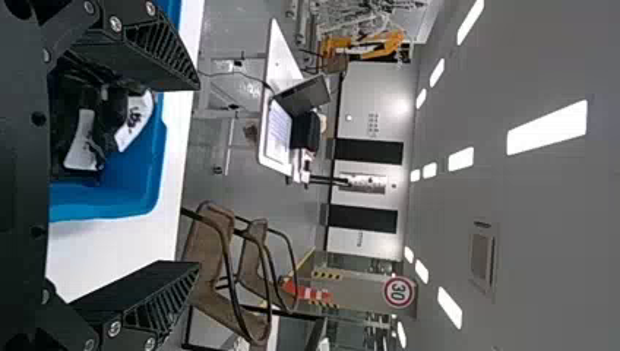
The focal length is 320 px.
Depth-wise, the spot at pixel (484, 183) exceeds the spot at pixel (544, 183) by 1.33 meters.
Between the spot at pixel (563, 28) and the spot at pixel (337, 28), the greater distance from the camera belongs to the spot at pixel (337, 28).
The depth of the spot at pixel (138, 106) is 0.37 meters.
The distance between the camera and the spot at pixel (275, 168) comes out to 1.46 meters.
